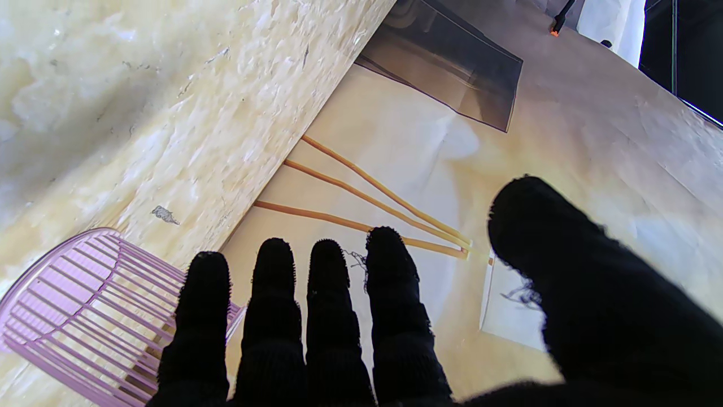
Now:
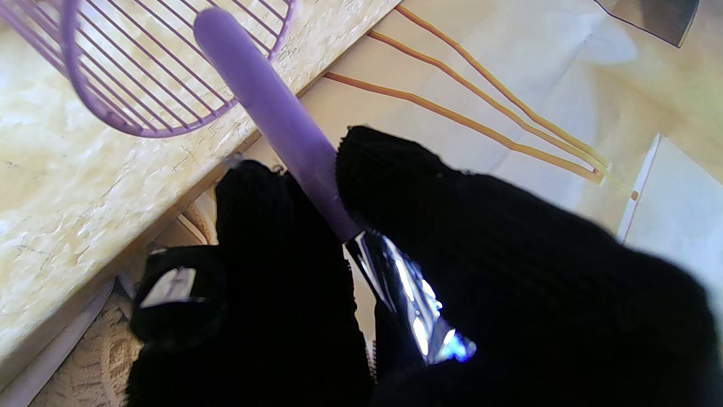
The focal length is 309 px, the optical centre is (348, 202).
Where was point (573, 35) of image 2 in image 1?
[435, 139]
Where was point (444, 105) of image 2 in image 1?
[351, 218]
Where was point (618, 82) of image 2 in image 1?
[469, 172]
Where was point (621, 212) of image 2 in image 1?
[483, 277]
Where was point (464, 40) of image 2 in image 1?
[358, 159]
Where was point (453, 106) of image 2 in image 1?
[357, 217]
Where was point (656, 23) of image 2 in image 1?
[489, 114]
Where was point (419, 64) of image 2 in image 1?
[327, 185]
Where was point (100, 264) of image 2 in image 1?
out of view
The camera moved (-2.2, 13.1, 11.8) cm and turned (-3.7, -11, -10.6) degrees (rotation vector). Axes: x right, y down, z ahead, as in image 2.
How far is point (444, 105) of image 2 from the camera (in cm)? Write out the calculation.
Match in image 1: (351, 218)
Lens distortion: small
Without the rotation = (351, 218) rotated by (3.7, 11, 10.6) degrees = (410, 204)
Shift in y = 204 - 105 = 99 px
Pixels from centre = 204 - 202 = 2 px
Depth = (focal length · move down - pixels from centre · move ahead) / shift = (309 · 13.1 - 2 · 11.8) / 99 = (4047.9 - 23.6) / 99 = 4024.3 / 99 = 40.6 cm
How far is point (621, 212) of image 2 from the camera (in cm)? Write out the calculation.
Match in image 1: (483, 277)
Lens distortion: small
Without the rotation = (483, 277) rotated by (3.7, 11, 10.6) degrees = (541, 294)
Shift in y = 294 - 212 = 82 px
Pixels from centre = 294 - 202 = 92 px
Depth = (focal length · move down - pixels from centre · move ahead) / shift = (309 · 13.1 - 92 · 11.8) / 82 = (4047.9 - 1085.6) / 82 = 2962.3 / 82 = 36.1 cm
